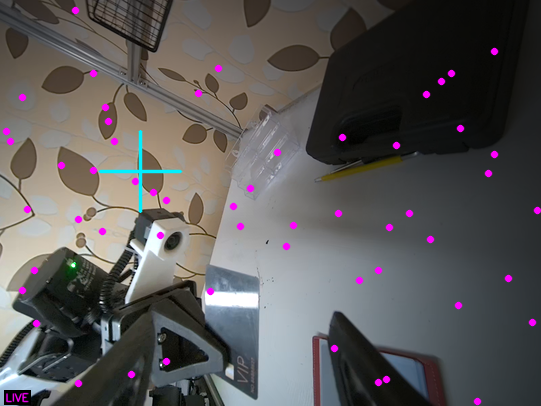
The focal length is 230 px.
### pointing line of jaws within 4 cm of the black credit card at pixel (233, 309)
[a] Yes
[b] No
b

